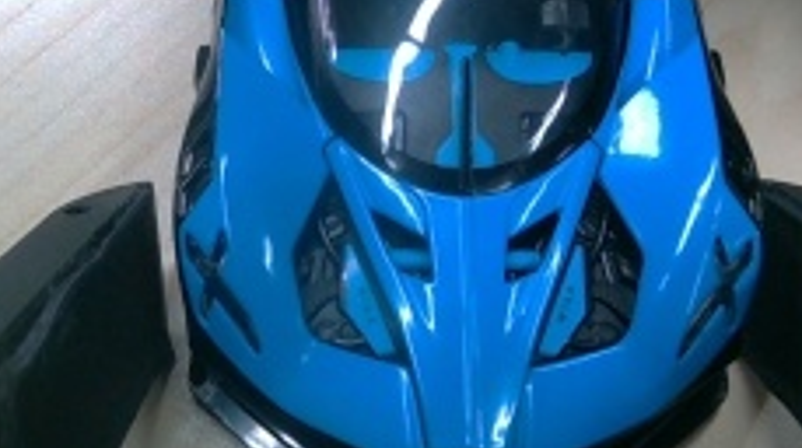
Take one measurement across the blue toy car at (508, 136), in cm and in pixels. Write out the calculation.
Real size ≈ 6.2 cm
Edge pixels: (187, 136), (744, 136)
Size in pixels = 744 − 187 = 557 px
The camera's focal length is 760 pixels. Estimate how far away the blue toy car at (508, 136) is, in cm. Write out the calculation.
Distance from the camera = focal length × real size ÷ size in pixels = 760 × 6.2 ÷ 557 = 8.5 cm
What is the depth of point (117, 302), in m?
0.079
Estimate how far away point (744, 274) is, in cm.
7.9
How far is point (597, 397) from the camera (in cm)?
7.4
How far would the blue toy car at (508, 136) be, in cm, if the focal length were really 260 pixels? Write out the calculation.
Distance from the camera = focal length × real size ÷ size in pixels = 260 × 6.2 ÷ 557 = 2.9 cm
